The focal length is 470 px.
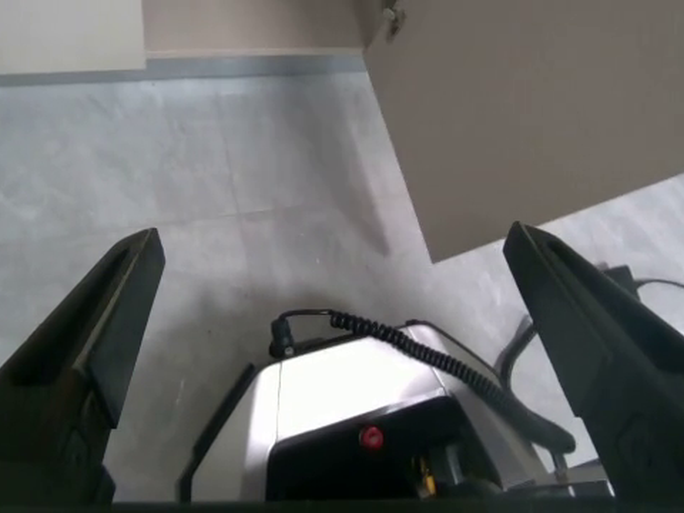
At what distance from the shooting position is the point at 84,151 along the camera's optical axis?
70.8 cm

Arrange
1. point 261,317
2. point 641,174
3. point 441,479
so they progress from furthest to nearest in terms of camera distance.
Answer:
point 261,317
point 441,479
point 641,174

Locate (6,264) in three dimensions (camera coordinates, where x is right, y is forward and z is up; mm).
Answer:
(-488, 634, -11)

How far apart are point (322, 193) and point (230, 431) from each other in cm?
47.2

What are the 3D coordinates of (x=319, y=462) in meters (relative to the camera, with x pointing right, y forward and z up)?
(-0.027, 0.522, -0.232)

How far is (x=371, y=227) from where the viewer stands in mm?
862

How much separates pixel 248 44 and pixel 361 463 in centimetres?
60.4

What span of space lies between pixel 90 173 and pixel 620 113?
70.5 cm

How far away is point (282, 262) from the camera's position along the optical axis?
2.581 ft

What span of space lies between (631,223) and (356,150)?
2.172 feet

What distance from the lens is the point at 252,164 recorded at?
0.81 metres

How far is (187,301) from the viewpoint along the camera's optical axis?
0.72 metres

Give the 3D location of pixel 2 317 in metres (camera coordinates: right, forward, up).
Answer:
(-0.483, 0.618, -0.086)

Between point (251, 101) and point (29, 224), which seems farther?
point (251, 101)

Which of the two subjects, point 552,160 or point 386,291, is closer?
point 552,160

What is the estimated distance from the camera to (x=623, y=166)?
0.48 metres

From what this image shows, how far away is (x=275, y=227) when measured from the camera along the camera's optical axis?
79.8 centimetres

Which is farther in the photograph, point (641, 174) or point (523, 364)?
point (523, 364)

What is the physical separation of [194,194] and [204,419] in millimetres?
361

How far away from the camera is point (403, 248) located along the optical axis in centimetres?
87.3

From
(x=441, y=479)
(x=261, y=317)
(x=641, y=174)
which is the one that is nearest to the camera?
(x=641, y=174)

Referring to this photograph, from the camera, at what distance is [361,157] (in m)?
0.90

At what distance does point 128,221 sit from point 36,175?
0.497ft
